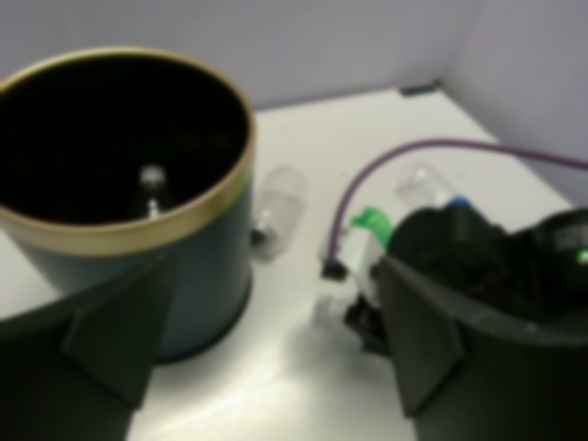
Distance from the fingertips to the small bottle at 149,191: 343 mm.
